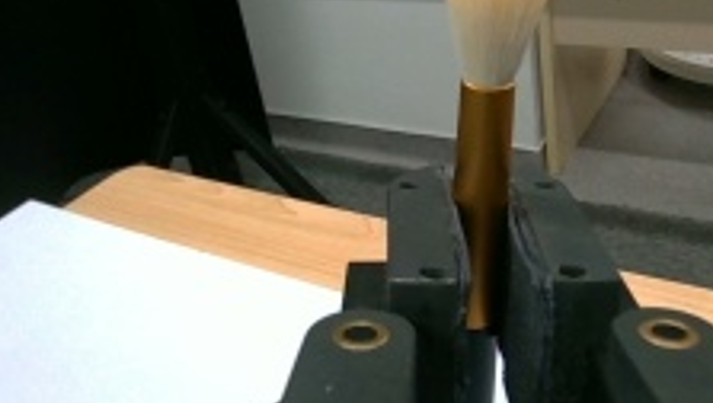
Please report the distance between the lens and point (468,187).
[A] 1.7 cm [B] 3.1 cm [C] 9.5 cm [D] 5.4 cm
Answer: [C]
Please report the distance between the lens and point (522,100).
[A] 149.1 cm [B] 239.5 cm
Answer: [A]
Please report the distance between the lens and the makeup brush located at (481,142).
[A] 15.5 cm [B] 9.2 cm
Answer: [B]
